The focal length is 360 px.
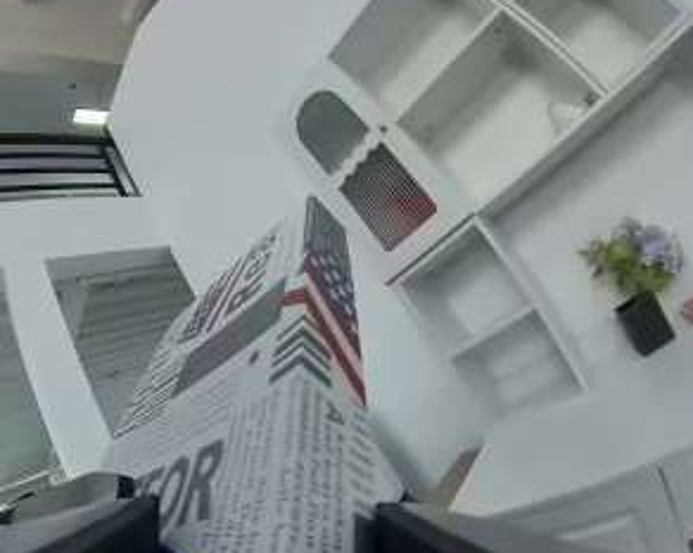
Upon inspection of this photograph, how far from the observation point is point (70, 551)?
4.6 cm

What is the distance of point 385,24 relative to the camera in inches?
12.34

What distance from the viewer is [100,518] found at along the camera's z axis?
0.204 feet

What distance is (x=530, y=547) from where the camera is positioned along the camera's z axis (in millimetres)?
64

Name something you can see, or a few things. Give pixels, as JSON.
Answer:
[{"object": "book", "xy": [252, 511]}]
